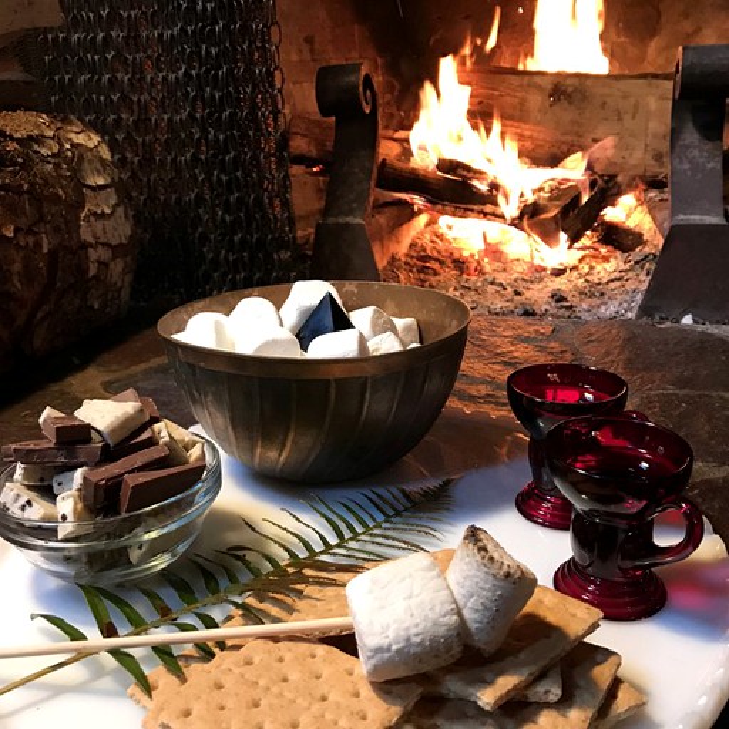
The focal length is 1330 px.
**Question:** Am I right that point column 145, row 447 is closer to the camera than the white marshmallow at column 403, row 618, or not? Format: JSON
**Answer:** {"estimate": false}

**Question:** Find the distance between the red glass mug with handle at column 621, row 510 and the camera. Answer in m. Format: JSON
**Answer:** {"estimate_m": 0.459}

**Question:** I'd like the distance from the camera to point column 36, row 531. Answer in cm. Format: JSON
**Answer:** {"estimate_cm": 47.0}

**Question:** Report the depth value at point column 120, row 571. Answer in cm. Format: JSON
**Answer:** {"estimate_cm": 48.1}

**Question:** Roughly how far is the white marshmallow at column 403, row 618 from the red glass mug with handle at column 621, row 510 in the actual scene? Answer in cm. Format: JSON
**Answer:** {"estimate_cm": 9.3}

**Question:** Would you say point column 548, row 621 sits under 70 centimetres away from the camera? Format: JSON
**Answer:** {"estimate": true}

